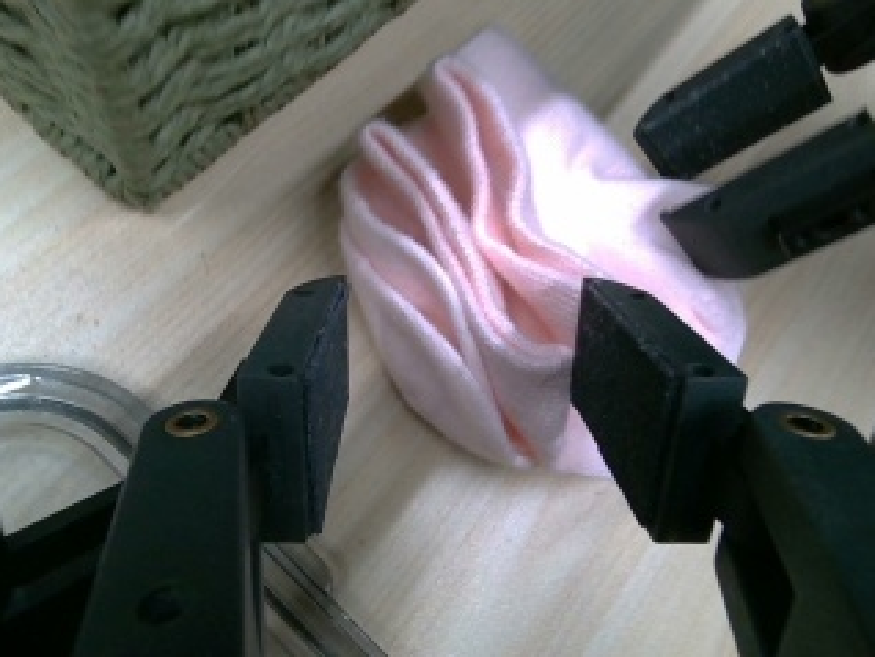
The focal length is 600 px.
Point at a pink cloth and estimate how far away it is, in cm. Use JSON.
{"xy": [502, 204], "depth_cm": 10.7}
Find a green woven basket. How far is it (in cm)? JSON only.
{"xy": [141, 78], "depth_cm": 9.5}
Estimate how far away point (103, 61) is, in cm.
8.6
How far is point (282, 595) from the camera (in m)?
0.114
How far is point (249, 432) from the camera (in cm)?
7.6
